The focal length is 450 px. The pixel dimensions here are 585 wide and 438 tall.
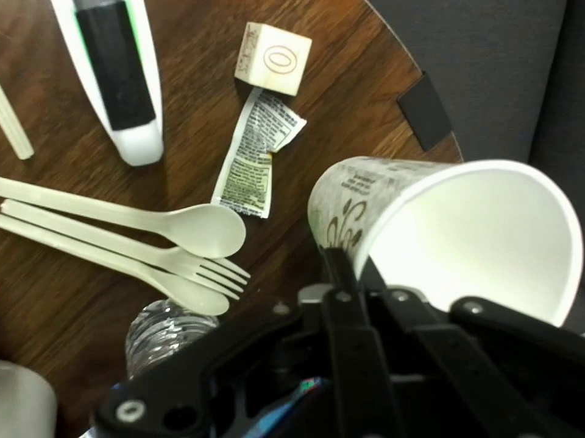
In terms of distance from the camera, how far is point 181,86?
0.822 ft

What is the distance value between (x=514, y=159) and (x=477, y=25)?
423 millimetres

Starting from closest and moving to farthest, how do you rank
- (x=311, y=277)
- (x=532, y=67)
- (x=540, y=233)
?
(x=540, y=233) < (x=311, y=277) < (x=532, y=67)

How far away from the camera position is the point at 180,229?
27.6 cm

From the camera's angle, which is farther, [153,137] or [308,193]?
[308,193]

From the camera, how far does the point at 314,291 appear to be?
0.472 feet

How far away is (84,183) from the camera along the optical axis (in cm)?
25.0

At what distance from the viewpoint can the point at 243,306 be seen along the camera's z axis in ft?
1.070

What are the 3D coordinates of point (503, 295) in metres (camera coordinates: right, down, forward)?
(0.092, 0.034, 0.201)

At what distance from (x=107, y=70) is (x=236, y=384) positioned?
0.138 meters

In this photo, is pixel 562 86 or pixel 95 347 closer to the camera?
pixel 95 347

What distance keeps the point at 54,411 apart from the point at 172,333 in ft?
0.359

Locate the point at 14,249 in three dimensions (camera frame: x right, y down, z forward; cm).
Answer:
(-16.0, 1.8, 24.9)

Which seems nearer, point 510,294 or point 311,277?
point 510,294

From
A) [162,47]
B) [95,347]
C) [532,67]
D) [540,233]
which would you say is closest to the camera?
[540,233]

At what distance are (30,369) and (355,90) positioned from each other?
0.916ft

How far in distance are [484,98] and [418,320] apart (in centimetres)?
117.6

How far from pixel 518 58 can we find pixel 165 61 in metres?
1.124

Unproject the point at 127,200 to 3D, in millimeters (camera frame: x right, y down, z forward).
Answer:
(-100, -11, 264)

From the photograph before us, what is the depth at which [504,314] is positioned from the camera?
0.120m

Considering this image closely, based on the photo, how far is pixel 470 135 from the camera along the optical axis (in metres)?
1.202

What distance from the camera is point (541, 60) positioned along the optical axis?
1156 mm

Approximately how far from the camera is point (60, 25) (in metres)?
0.198
